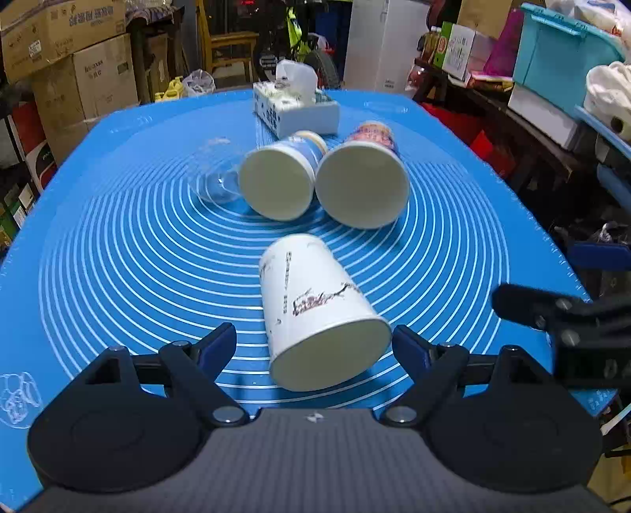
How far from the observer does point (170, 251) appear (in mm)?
234

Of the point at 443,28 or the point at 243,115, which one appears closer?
the point at 243,115

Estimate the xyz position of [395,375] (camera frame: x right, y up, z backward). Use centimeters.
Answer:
(5.2, -7.7, -17.8)

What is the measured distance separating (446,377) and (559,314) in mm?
60

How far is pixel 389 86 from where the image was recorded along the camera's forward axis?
1323 mm

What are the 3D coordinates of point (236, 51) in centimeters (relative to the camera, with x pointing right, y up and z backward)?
(-59.6, 154.7, -174.7)

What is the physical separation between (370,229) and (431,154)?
21.1cm

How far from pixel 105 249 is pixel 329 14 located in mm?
2247

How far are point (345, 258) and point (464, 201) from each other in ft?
0.602

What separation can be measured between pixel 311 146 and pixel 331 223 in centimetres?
7.4

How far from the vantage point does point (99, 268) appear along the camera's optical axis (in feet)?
0.697

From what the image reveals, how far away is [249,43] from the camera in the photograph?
1558 millimetres

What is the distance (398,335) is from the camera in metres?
0.135

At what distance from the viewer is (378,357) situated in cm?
14.2

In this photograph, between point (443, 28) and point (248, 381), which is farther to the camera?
point (443, 28)

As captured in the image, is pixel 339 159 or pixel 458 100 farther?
pixel 458 100

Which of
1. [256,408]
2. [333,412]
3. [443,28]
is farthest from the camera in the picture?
[443,28]

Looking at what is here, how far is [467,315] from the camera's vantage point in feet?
0.698

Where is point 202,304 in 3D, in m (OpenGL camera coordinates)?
(-0.083, -0.034, -0.204)

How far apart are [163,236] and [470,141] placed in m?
1.105

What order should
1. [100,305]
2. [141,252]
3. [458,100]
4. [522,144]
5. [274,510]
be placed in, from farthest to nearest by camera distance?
[458,100], [522,144], [141,252], [100,305], [274,510]

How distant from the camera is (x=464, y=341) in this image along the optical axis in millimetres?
197

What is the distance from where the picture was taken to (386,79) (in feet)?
4.252
